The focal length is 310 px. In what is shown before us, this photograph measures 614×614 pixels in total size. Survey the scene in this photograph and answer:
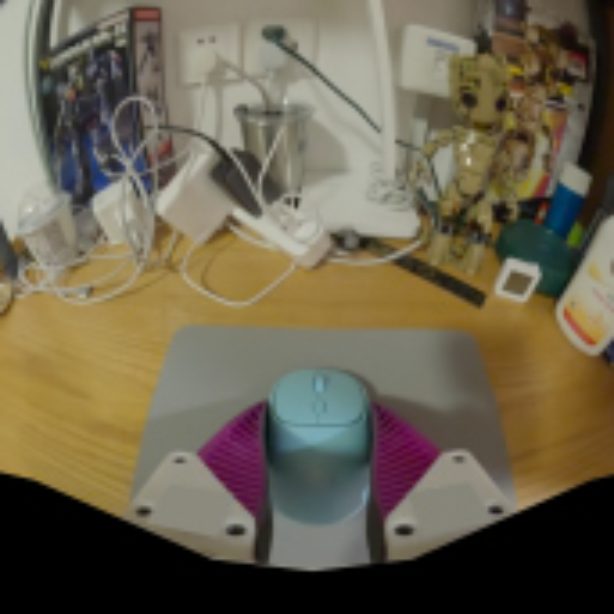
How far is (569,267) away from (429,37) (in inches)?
12.34

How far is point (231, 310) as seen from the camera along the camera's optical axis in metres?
0.27

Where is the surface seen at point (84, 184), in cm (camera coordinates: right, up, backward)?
(-33.2, 17.3, -35.0)

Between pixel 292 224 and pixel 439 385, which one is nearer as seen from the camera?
pixel 439 385

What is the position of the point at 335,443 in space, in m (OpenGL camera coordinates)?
(0.012, -0.061, -0.130)

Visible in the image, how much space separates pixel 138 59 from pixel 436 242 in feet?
1.35

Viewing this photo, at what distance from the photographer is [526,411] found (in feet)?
0.66

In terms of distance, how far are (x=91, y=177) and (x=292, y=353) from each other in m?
0.38

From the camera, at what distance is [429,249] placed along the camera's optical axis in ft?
1.04

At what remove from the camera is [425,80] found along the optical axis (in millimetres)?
273

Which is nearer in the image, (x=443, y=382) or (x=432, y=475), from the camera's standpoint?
(x=432, y=475)

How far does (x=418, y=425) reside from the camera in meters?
0.20

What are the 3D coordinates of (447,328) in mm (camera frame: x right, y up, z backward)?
(125, -21, -261)

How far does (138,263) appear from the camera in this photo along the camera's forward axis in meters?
0.31

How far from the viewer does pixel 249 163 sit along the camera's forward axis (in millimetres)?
268

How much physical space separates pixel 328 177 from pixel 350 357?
0.893ft

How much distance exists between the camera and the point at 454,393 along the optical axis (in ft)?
0.71

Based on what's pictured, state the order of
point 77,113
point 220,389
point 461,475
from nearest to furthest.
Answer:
point 461,475 < point 220,389 < point 77,113

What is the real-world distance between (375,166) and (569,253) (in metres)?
0.29

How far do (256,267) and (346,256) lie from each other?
9.4 centimetres

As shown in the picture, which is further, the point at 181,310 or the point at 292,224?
the point at 292,224

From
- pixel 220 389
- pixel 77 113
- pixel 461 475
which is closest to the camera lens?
pixel 461 475

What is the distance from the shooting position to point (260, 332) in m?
0.26
